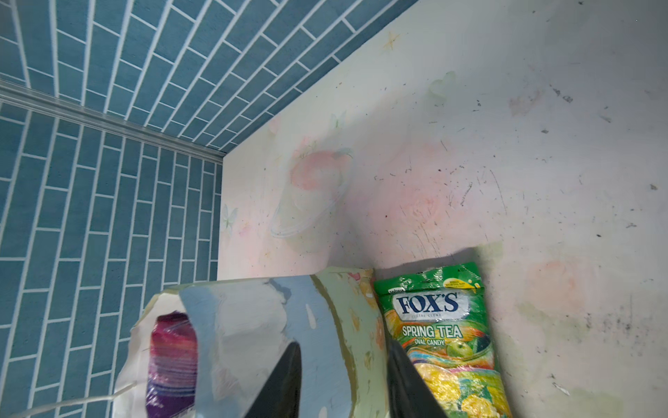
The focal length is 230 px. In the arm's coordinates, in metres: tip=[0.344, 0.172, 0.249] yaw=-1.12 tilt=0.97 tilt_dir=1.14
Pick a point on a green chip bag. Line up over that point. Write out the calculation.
Green chip bag: pixel (432, 303)
Where the gripper would land: (475, 305)
Gap right in the image: about -0.044 m
Gap up in the image: about -0.001 m
Image right, in the arm's axes = (cos(yaw), sin(yaw)) = (cos(-1.12), sin(-1.12)) = (0.436, -0.900)
Image up, in the arm's axes = (-sin(yaw), cos(yaw)) = (0.900, 0.436)
Move = gap right * image right + gap up * image up = -0.044 * (0.436, -0.900) + (-0.001) * (0.900, 0.436) = (-0.020, 0.039) m
Target = tip + move = (0.344, 0.172) + (-0.020, 0.039) = (0.324, 0.211) m
Distance to move = sqrt((-0.020)^2 + 0.039^2) = 0.044 m
Lined up already (within 0.02 m)? 0.044 >= 0.02, so no
